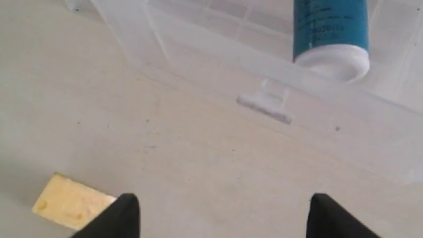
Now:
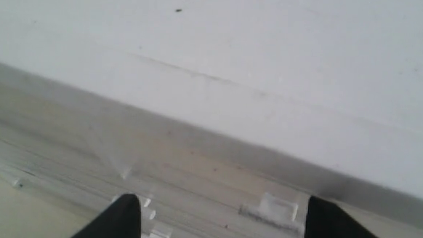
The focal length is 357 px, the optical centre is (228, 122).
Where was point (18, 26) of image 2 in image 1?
out of view
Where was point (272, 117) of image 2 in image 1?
out of view
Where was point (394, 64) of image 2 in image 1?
out of view
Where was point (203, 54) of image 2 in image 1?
out of view
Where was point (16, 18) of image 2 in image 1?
out of view
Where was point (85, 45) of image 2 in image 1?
out of view
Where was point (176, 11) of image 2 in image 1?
out of view
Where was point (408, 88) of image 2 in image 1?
out of view
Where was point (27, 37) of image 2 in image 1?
out of view
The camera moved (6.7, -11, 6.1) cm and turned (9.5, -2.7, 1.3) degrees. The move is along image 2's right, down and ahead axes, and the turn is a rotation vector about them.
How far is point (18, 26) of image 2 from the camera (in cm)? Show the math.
In image 1: out of view, so can't triangulate
Estimated depth: about 14.3 cm
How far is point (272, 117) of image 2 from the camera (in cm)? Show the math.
In image 1: out of view, so can't triangulate
Estimated depth: about 11.0 cm
